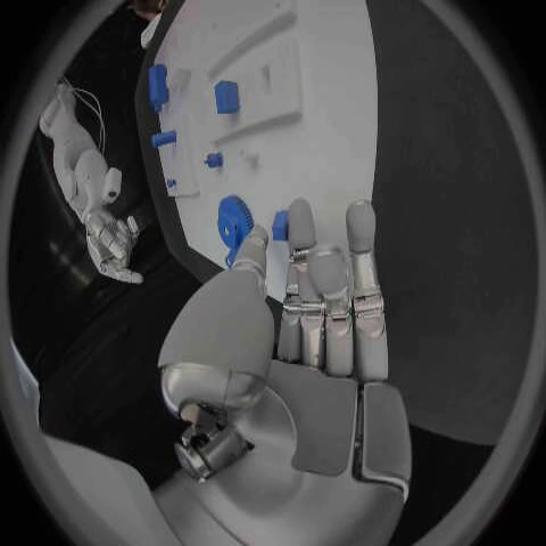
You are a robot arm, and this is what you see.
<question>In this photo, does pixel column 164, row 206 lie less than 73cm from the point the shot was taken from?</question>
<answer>Yes</answer>
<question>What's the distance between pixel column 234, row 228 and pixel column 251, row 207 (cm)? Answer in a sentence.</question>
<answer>The vector from pixel column 234, row 228 to pixel column 251, row 207 has a length of 2.7cm.</answer>
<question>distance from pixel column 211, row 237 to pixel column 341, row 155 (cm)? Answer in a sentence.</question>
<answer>Pixel column 211, row 237 and pixel column 341, row 155 are 23.7cm apart.</answer>
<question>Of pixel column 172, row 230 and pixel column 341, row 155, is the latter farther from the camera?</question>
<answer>No</answer>
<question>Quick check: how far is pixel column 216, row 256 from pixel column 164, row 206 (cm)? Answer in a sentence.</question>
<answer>A string stretched from pixel column 216, row 256 to pixel column 164, row 206 would measure 32.3cm.</answer>
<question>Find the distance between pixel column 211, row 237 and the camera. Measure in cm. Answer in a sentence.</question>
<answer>The depth of pixel column 211, row 237 is 26.3cm.</answer>
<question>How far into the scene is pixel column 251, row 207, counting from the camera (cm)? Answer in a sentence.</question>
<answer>Pixel column 251, row 207 sits 16.8cm from the camera.</answer>
